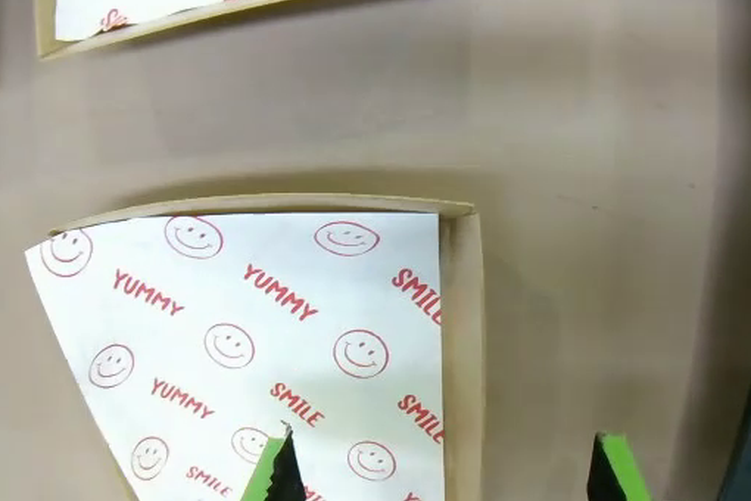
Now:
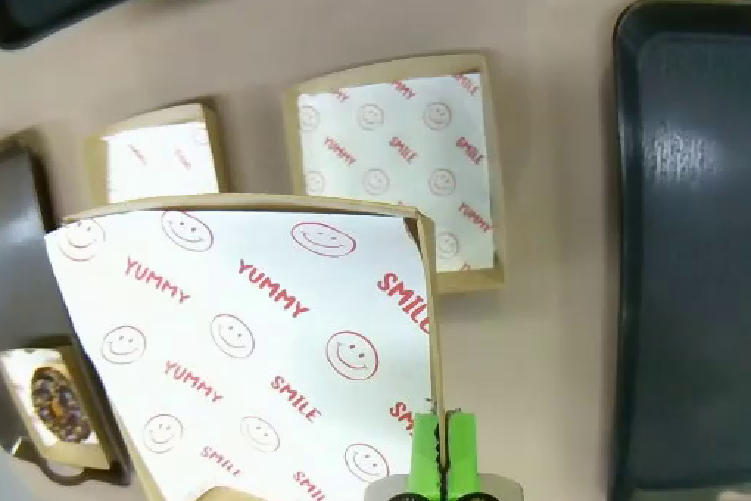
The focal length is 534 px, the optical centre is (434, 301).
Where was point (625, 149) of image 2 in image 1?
out of view
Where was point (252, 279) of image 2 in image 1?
moved
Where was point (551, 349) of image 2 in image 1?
[593, 215]
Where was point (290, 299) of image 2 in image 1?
moved
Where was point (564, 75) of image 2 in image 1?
out of view
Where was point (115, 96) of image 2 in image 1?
out of view
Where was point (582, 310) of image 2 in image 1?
[671, 113]
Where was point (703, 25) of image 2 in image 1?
out of view
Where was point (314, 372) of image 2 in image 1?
moved
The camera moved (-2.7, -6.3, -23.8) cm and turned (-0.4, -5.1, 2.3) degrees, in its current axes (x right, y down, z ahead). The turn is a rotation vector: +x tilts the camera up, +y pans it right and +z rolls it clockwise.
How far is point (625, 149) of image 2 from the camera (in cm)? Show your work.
In image 1: out of view, so can't triangulate
Depth ~ 30.3 cm
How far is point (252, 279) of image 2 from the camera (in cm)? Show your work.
In image 1: it moved, so can't triangulate
Depth ~ 14.4 cm
